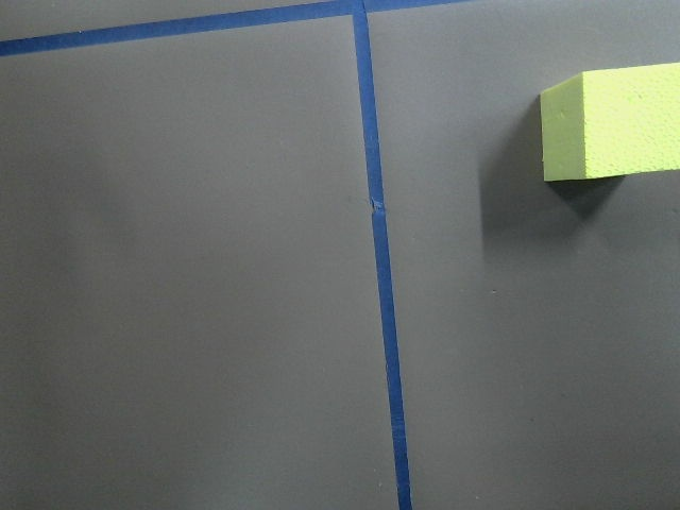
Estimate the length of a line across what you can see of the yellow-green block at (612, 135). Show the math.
Physical size: about 5.9 cm
Endpoints: (606, 70), (617, 176)
Size in pixels = sqrt((617 - 606)^2 + (176 - 70)^2) = 107 px
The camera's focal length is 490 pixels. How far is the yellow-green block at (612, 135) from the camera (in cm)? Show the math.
Depth = focal length * physical size / size in pixels = 490 * 5.9 / 107 = 27.0 cm
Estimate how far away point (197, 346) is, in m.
0.359
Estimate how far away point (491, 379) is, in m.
0.361
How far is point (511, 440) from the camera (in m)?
0.367
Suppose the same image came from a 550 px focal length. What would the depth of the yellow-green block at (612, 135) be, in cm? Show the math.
Depth = focal length * physical size / size in pixels = 550 * 5.9 / 107 = 30.3 cm
